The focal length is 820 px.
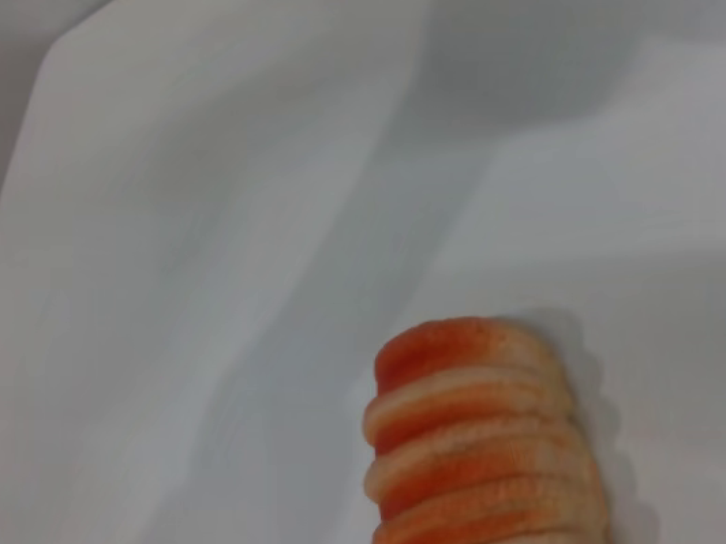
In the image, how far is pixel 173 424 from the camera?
0.40 m

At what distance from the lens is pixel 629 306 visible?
25.9 centimetres

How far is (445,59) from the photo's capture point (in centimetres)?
34.6

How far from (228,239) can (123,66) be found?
0.22 m

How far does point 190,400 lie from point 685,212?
0.804ft

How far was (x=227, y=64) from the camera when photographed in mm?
469

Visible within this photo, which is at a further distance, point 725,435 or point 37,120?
point 37,120

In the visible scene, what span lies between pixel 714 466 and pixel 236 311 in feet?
0.75

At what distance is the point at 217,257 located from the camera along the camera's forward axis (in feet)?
1.38

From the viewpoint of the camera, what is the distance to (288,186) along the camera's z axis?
396 millimetres

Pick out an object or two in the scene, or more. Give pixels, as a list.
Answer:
- bread [491,486]

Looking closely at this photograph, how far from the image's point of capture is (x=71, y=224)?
1.824ft

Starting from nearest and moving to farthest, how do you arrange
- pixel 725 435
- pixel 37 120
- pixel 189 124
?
pixel 725 435, pixel 189 124, pixel 37 120

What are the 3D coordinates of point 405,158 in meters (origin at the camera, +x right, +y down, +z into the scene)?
(0.018, -0.047, 0.345)

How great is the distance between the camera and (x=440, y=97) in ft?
1.12

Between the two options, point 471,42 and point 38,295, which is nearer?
point 471,42

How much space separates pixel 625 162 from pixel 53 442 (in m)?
0.36

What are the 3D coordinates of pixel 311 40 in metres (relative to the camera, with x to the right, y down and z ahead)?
(-0.026, -0.118, 0.419)
